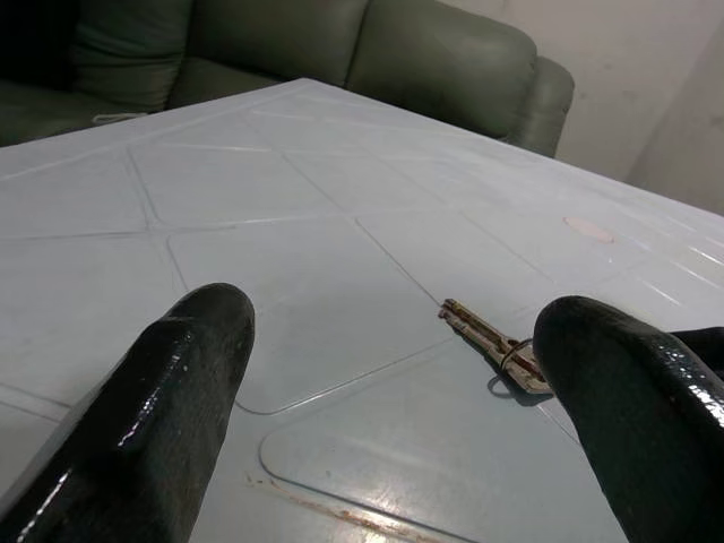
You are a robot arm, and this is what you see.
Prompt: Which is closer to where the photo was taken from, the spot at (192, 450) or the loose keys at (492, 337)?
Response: The spot at (192, 450)

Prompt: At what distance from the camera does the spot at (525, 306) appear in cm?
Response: Around 25.9cm

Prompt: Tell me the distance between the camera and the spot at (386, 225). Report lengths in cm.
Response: Around 30.5cm

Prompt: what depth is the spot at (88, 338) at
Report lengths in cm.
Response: Around 14.7cm

